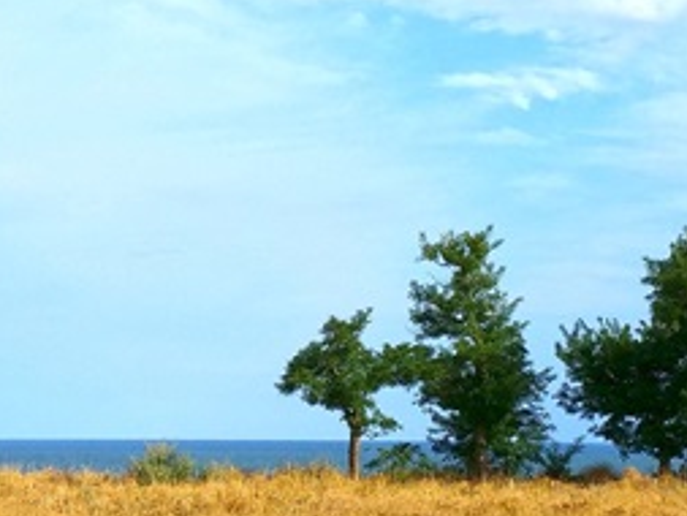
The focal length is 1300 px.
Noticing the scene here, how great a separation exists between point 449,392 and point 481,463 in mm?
2218

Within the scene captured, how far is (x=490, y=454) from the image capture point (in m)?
36.5

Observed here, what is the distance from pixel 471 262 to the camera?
120 ft

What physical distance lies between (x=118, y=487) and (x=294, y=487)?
150 inches

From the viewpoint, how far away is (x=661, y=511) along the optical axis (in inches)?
911

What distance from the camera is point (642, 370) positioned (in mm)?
36452

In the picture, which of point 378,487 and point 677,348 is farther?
point 677,348

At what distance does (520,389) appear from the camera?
118 feet

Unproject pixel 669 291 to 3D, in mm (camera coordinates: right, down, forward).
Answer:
(9061, 953, 35731)

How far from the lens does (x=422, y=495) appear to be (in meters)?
26.7

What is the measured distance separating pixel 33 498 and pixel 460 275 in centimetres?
1581

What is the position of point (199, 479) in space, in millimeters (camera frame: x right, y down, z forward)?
(-3499, 5411, 32255)

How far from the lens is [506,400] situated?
35.9 metres

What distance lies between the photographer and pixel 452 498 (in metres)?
26.5

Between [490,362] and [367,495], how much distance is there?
10081 mm

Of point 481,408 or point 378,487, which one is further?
point 481,408

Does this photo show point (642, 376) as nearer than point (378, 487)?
No

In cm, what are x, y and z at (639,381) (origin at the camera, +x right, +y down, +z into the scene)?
(827, 345, 3603)

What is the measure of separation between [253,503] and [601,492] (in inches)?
319

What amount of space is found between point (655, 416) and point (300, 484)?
471 inches

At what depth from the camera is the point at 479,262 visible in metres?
36.7
